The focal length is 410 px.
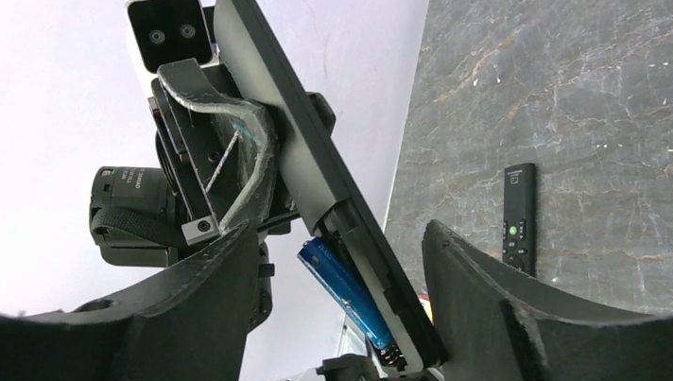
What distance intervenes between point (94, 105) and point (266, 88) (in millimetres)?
621

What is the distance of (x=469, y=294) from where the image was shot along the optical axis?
0.094 metres

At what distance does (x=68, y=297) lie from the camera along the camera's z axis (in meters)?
0.660

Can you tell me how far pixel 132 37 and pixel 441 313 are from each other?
227mm

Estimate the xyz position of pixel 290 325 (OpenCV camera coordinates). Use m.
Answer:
(-0.087, 0.258, 0.789)

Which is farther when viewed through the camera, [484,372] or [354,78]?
[354,78]

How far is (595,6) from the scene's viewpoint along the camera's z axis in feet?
1.279

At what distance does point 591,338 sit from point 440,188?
55.6 cm

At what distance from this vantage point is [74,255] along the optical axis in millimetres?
657

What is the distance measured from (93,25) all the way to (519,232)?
2.216ft

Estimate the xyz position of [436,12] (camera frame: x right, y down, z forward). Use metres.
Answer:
(0.172, -0.306, 0.690)

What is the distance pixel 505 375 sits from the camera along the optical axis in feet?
0.243

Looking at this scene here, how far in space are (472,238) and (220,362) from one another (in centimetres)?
44.9

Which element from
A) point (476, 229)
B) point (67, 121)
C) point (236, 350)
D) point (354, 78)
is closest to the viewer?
point (236, 350)

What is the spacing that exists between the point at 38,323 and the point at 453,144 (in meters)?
0.579

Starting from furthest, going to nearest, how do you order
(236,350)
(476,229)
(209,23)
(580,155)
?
(476,229) > (580,155) > (209,23) > (236,350)

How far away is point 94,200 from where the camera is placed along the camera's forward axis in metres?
0.265

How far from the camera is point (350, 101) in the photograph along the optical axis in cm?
77.3

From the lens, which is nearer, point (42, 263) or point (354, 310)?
point (354, 310)

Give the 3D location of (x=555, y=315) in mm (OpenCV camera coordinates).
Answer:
(35, 20, 65)

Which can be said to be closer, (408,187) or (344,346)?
(408,187)

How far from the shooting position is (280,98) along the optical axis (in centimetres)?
13.7

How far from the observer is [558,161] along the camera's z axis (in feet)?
1.323
